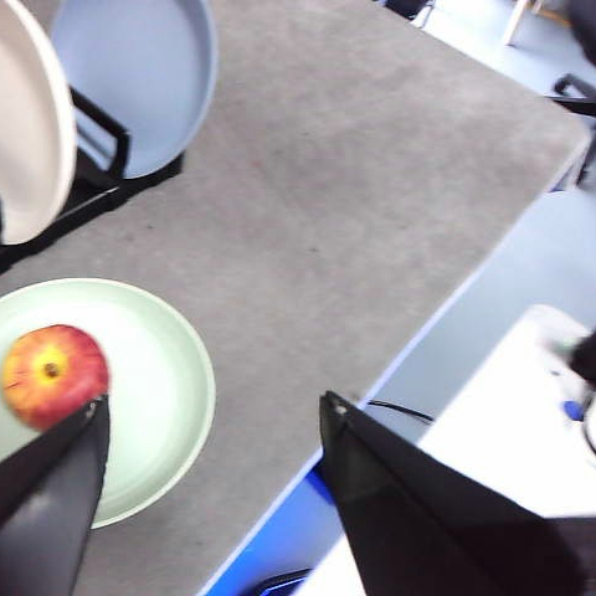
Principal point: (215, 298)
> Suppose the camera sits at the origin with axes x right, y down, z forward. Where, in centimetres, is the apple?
(-11.3, 5.2, 39.8)
